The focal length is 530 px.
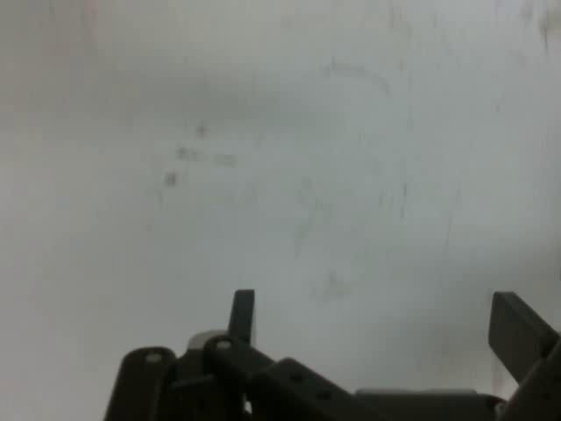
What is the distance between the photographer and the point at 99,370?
1.076 ft

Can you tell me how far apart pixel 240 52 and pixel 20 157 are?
14.7 centimetres

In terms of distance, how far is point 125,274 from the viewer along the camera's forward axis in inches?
12.82

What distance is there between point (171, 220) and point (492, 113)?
20.4 cm

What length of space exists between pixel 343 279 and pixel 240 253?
65 millimetres

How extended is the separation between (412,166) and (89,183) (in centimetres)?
19.6

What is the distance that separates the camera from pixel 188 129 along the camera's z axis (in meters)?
0.322

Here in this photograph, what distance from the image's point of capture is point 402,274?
32.6 cm

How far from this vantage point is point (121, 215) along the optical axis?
324 mm

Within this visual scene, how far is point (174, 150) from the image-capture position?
0.323 meters

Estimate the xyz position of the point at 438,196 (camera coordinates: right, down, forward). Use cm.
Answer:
(9.6, -0.8, 32.4)

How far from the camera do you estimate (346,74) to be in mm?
321

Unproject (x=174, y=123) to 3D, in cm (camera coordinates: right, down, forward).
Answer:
(-6.4, -5.3, 32.2)

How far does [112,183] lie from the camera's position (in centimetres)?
32.4

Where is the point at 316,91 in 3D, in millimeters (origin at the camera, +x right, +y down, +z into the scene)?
(22, -72, 321)

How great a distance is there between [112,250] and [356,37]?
0.196m

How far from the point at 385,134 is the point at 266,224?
91 millimetres

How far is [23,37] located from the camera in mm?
319
